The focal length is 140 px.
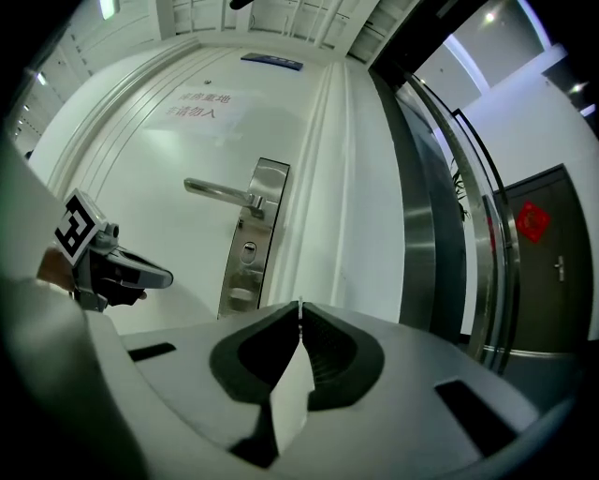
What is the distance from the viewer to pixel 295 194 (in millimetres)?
257

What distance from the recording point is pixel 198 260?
21.9cm

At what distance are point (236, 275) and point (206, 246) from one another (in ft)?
0.255

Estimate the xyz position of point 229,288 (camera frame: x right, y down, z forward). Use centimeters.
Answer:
(-12.2, 8.9, 21.9)

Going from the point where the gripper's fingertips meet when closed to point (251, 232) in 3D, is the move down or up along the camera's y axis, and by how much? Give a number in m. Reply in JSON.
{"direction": "up", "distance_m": 0.060}

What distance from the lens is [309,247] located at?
23.2cm

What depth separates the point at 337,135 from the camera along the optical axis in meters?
0.294

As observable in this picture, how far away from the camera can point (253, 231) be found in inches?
9.56

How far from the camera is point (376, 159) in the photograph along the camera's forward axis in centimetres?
33.7

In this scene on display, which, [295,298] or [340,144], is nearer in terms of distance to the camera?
[295,298]

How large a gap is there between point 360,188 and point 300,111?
0.314 metres

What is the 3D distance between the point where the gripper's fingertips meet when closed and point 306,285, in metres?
0.115

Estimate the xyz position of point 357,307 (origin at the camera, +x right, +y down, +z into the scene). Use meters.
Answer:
(0.105, 0.131, 0.236)

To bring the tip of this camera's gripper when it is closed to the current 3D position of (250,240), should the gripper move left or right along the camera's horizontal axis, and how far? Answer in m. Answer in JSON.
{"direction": "left", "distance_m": 0.082}

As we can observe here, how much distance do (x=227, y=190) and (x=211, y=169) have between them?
13.2 centimetres

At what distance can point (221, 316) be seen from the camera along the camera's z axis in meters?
0.208

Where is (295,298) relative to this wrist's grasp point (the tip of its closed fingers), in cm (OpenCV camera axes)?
(-0.2, 4.6, 10.6)

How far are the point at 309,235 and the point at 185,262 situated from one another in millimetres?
229

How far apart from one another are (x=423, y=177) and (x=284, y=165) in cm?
35.3

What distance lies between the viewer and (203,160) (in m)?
0.252

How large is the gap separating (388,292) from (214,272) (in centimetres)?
35.1

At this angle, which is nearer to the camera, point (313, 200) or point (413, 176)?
point (313, 200)

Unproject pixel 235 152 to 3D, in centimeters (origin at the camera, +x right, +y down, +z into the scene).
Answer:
(-14.8, -18.8, 27.4)

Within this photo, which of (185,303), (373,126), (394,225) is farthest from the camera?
(373,126)

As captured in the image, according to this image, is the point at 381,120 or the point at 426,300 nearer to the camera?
the point at 426,300

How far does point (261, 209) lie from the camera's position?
8.29 inches

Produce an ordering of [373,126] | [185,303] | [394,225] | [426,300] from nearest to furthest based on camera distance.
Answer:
[185,303], [426,300], [394,225], [373,126]
